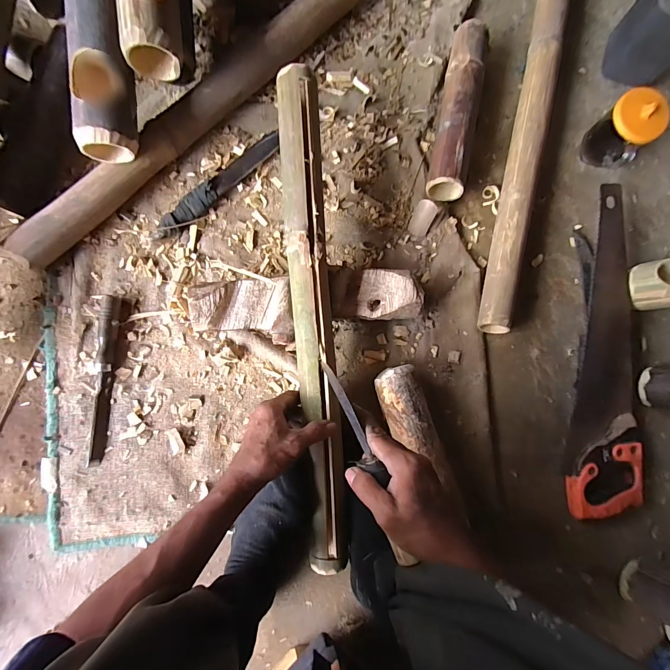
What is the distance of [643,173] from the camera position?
63.1 centimetres

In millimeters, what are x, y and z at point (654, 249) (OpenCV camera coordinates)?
(539, -139, 628)

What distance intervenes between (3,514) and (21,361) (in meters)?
0.213

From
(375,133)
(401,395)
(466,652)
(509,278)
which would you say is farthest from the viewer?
(375,133)

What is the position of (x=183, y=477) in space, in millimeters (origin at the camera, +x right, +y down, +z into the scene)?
(-223, 211, 497)

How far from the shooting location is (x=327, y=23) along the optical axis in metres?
0.589

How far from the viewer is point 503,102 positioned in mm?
630

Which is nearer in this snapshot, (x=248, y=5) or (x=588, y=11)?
(x=248, y=5)

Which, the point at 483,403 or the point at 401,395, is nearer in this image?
the point at 401,395

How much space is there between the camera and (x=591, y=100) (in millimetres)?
641

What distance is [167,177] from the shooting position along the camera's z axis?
55.9 centimetres

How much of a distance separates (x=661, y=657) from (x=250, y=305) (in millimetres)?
807

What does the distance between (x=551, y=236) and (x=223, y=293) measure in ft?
1.752

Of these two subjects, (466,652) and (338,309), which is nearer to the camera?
(466,652)

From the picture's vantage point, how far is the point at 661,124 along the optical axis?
1.777ft

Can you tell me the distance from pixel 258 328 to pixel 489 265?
0.370m

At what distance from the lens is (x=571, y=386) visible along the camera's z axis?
1.860 feet

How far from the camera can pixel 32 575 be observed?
461 millimetres

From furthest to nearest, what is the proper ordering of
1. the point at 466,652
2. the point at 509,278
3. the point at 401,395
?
1. the point at 509,278
2. the point at 401,395
3. the point at 466,652

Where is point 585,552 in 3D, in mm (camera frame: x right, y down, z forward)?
(383, 337, 531)

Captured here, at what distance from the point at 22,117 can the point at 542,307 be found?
821mm

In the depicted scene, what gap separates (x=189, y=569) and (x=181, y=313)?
0.341m

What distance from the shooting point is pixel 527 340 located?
1.915ft
